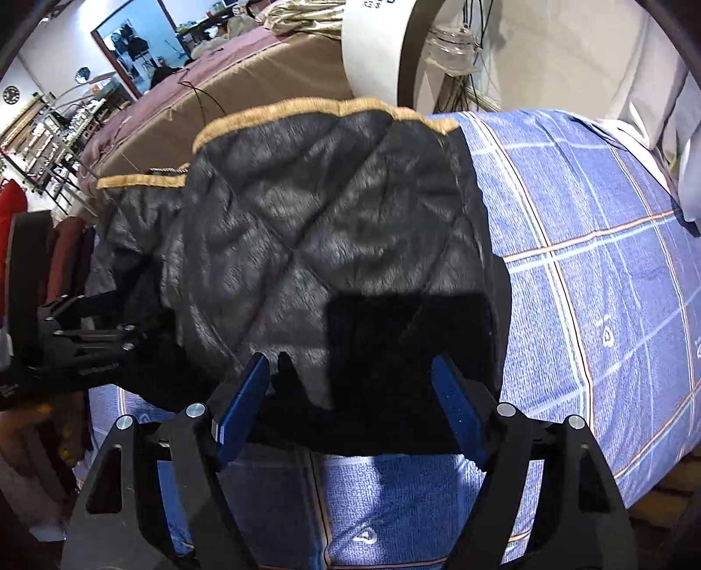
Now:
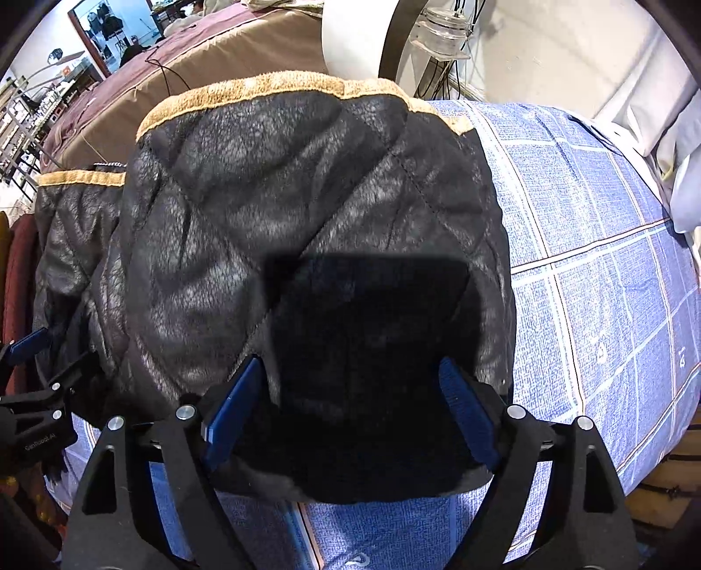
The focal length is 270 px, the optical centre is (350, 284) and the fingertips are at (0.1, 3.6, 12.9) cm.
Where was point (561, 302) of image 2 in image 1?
[563, 287]
